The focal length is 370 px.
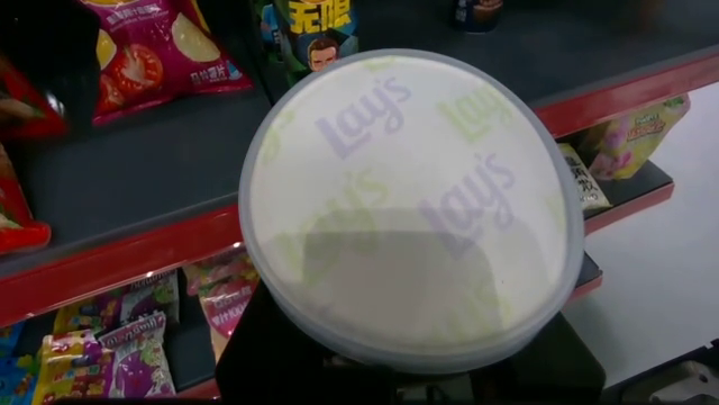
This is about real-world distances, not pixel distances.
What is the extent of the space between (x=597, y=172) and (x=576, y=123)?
56.9 cm

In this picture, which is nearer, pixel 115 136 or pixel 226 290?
pixel 115 136

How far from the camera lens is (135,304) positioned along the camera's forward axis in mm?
685

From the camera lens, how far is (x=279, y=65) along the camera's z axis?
17.28 inches

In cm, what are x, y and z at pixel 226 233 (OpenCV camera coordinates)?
(-11.3, 1.9, 31.7)

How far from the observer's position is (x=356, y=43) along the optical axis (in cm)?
29.8

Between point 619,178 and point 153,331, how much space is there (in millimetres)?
1035

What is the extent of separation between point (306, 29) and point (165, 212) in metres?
0.185

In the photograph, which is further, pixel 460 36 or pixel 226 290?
pixel 226 290

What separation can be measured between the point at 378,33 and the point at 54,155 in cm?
38.7

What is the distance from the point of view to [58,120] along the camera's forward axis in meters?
0.386

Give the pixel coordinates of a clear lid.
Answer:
(410, 214)

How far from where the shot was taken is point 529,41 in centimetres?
45.7

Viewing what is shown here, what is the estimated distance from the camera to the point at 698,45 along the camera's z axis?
1.428 ft

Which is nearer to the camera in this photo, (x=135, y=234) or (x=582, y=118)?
(x=135, y=234)

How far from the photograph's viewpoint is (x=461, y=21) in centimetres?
47.9

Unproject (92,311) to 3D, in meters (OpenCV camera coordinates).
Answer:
(-0.494, 0.185, 0.683)

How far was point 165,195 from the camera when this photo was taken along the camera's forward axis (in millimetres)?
320
